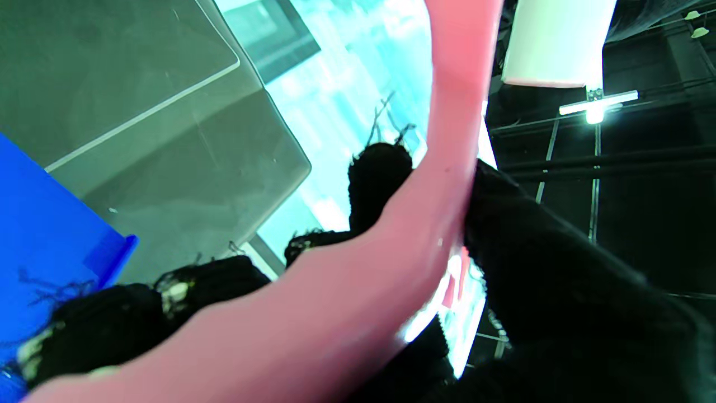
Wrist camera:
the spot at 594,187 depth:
288 cm.
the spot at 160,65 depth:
41 cm.
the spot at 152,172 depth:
39 cm.
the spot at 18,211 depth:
21 cm.
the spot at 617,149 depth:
297 cm.
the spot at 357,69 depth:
69 cm.
